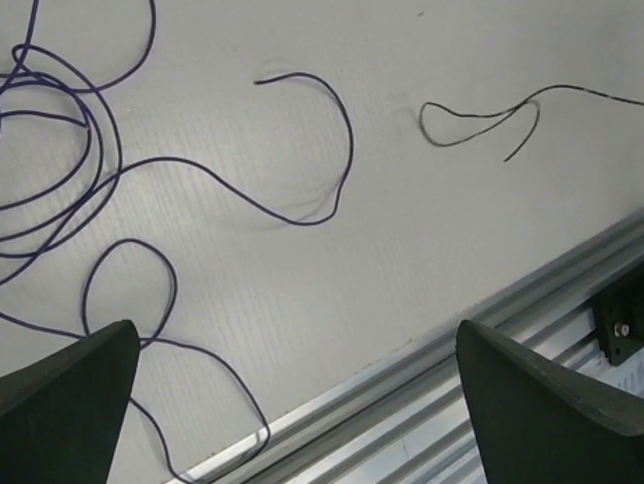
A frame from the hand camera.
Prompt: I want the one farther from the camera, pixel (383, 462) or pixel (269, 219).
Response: pixel (383, 462)

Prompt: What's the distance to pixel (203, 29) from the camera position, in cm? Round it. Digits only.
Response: 29

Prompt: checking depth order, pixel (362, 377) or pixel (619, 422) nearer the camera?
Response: pixel (619, 422)

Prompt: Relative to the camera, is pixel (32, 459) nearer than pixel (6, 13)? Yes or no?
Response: Yes.

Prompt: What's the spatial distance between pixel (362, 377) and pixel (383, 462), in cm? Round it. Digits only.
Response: 6

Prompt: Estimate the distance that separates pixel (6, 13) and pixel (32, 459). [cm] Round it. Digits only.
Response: 23

